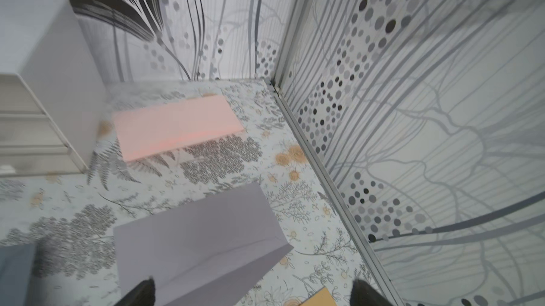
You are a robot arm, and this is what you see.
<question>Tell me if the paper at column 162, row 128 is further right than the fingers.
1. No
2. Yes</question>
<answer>1. No</answer>
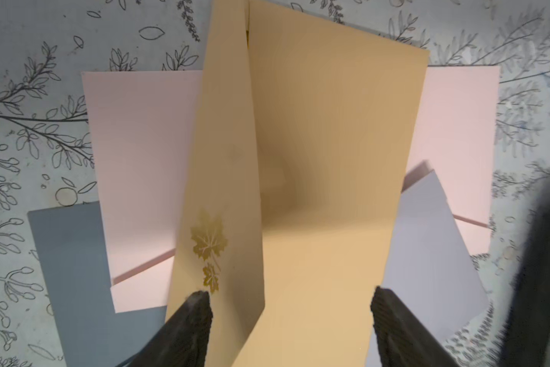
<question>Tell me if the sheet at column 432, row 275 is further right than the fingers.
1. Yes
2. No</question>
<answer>1. Yes</answer>
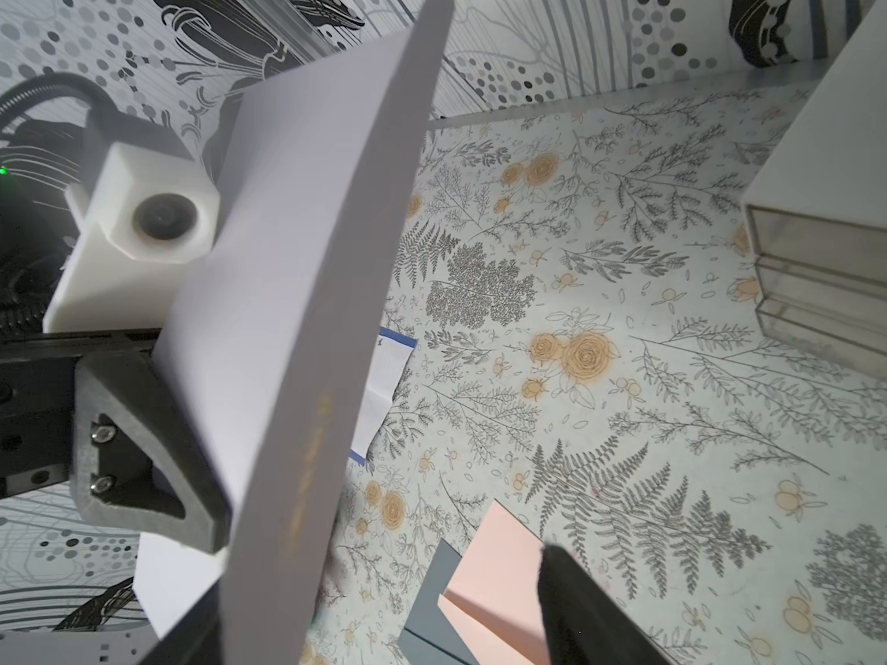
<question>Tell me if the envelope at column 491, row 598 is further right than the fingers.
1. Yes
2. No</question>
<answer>1. Yes</answer>
